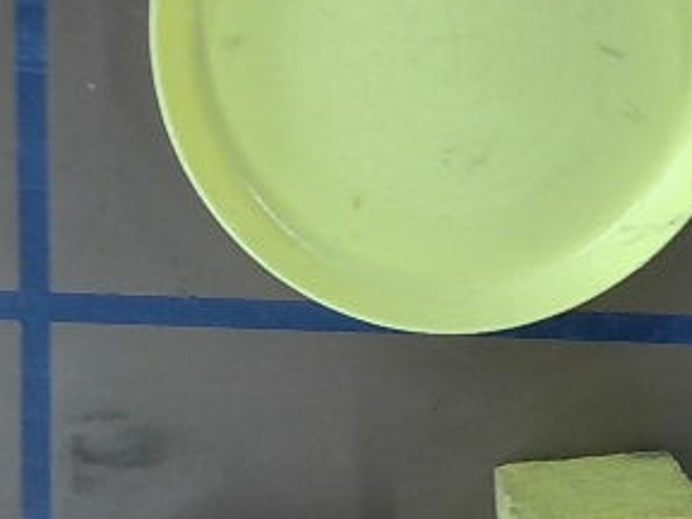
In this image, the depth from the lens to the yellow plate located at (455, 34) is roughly 36.0 centimetres.
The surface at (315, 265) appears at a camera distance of 36.0 centimetres.
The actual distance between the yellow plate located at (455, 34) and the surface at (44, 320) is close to 16.5 centimetres.
